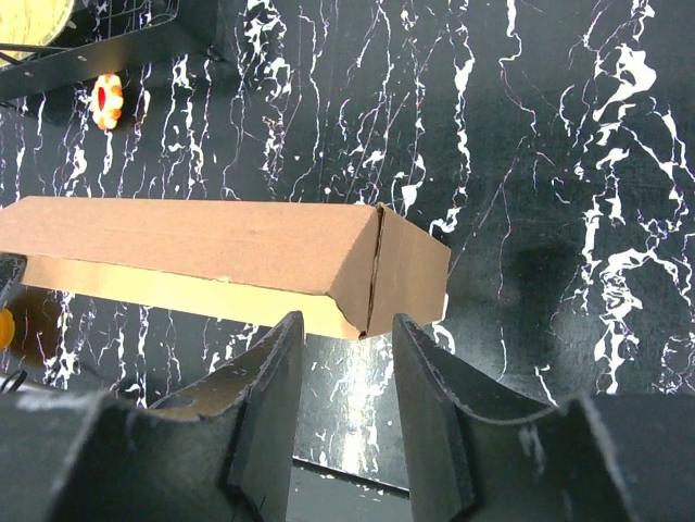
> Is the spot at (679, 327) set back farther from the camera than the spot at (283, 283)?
yes
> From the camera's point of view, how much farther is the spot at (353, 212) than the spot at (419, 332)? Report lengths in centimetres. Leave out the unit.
6.3
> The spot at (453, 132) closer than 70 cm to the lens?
yes
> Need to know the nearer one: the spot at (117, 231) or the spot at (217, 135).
spot at (117, 231)
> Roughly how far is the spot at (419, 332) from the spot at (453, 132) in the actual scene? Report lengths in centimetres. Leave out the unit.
28.1
